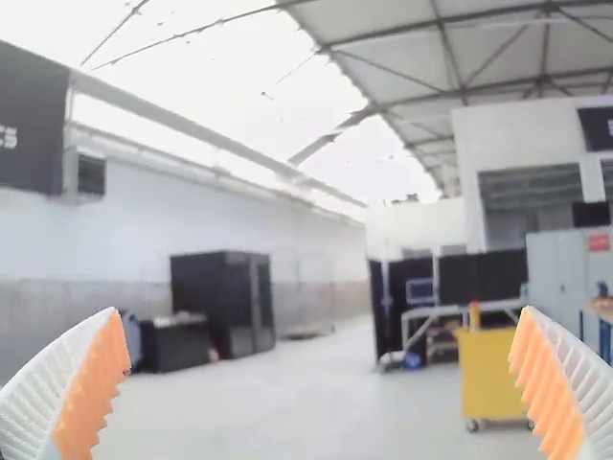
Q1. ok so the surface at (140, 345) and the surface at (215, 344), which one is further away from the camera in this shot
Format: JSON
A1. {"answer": "surface at (215, 344)"}

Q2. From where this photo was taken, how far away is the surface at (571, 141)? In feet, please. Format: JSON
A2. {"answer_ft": 13.7}

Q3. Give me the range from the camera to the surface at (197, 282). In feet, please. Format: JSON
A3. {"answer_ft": 14.4}

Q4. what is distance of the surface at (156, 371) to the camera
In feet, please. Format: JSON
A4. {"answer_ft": 11.6}

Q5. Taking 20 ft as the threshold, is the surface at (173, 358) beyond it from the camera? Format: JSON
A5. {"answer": false}

